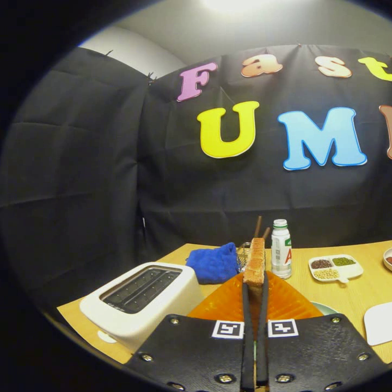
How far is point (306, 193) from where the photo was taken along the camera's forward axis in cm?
56.4

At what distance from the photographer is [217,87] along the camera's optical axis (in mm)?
747

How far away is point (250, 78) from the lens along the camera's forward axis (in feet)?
2.17

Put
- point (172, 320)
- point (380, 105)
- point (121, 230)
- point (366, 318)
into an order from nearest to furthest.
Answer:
1. point (172, 320)
2. point (366, 318)
3. point (380, 105)
4. point (121, 230)

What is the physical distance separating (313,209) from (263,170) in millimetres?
260

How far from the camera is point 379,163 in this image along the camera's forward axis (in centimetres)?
39.2

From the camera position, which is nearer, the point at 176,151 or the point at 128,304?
the point at 128,304

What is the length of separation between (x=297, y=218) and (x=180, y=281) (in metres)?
0.54

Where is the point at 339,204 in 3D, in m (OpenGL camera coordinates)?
(0.516, -0.034, -0.497)

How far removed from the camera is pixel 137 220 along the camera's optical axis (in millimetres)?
1000

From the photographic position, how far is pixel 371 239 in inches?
16.82

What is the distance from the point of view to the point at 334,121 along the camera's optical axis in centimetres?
47.5

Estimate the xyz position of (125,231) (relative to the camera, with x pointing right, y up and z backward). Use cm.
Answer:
(-40.6, -20.9, -93.2)

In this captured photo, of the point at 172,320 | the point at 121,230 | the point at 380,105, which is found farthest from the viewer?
the point at 121,230

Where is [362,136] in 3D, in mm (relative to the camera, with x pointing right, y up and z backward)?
(599, 283, -418)

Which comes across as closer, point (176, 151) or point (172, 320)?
point (172, 320)

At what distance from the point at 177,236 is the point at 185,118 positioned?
0.67m

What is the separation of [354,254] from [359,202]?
9.15 inches

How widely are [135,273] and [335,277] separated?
0.48 meters

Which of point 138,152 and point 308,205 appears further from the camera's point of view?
point 138,152

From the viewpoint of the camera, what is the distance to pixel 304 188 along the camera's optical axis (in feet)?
1.87

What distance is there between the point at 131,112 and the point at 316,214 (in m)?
1.12

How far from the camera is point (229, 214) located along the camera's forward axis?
2.406 feet
